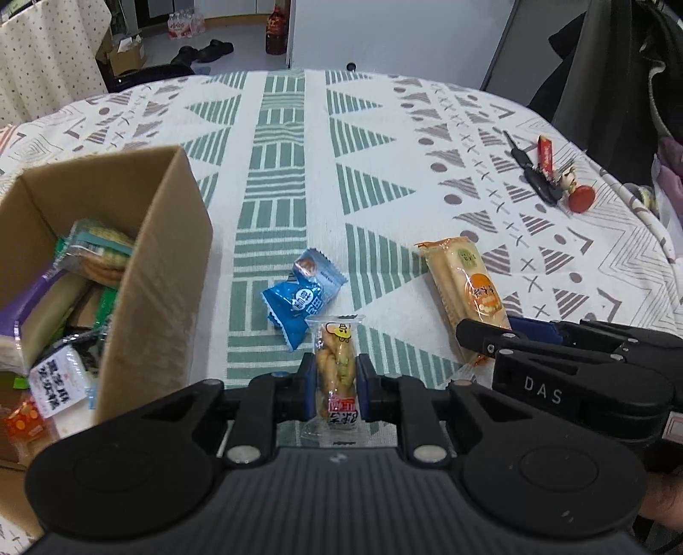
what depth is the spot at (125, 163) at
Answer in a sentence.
By my estimate, the spot at (125, 163) is 0.153 m from the camera.
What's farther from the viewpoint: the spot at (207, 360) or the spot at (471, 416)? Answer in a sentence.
As for the spot at (207, 360) and the spot at (471, 416), the farther away is the spot at (207, 360).
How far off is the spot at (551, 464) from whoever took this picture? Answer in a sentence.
By my estimate, the spot at (551, 464) is 0.047 m from the camera.
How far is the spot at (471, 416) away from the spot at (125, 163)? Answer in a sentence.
The distance from the spot at (471, 416) to the spot at (125, 163) is 0.213 m.
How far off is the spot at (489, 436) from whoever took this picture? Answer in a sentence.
In camera coordinates, the spot at (489, 436) has a depth of 0.061 m.
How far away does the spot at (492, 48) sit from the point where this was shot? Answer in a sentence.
In camera coordinates, the spot at (492, 48) has a depth of 1.064 m.
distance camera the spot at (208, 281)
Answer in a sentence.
Along the camera's viewing axis, the spot at (208, 281) is 0.220 m out.
